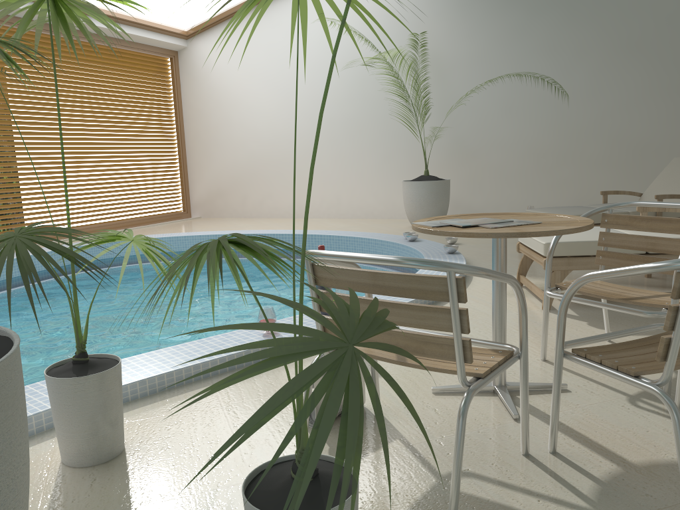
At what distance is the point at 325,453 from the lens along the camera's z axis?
2023 mm

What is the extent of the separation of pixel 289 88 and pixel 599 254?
770 centimetres

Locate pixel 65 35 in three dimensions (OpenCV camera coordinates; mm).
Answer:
(-1089, -870, 2335)

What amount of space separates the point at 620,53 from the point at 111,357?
774 cm

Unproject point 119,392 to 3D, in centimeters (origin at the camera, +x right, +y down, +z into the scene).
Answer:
(-77, 48, 205)

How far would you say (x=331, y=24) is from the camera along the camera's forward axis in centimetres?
863

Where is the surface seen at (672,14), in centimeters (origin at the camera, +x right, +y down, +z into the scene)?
(416, -301, 737)

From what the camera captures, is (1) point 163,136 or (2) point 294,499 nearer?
(2) point 294,499

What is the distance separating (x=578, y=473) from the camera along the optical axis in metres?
1.83

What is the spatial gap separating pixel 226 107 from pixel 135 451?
8.98 metres

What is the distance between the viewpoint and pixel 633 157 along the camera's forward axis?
7.82m

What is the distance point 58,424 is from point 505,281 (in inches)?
60.3

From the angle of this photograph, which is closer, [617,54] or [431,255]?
[431,255]

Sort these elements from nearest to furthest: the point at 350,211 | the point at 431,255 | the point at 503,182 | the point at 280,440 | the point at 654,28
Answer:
the point at 280,440 → the point at 431,255 → the point at 654,28 → the point at 503,182 → the point at 350,211

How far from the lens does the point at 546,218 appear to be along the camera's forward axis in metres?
2.40

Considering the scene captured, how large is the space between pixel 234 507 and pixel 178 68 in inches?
399

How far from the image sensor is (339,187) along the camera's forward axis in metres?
9.69

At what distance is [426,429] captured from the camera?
85.1 inches

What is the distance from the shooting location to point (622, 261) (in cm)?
282

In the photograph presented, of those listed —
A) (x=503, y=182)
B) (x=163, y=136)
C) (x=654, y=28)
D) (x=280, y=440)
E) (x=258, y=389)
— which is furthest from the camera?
(x=163, y=136)

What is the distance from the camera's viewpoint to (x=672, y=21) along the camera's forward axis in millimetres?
7383

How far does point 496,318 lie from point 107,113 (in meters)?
8.74

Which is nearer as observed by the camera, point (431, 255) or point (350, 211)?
point (431, 255)
